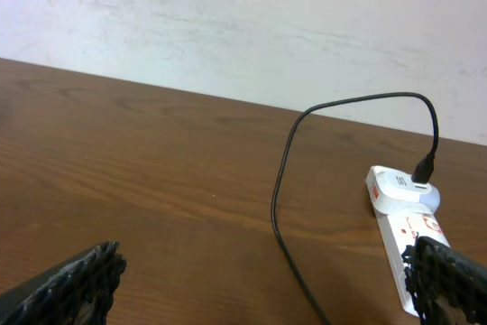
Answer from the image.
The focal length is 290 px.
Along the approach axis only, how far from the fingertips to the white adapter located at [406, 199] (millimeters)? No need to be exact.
For the fingertips to be even with the white adapter located at [406, 199], the arm must advance 201 millimeters.
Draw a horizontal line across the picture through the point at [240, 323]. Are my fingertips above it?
Yes.
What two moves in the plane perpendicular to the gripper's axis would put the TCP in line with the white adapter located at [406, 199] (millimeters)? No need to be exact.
The alignment correction needed for the white adapter located at [406, 199] in the tool frame is 161 millimeters to the right and 100 millimeters down.
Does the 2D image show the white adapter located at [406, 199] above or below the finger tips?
The white adapter located at [406, 199] appears above the finger tips in the 2D image.
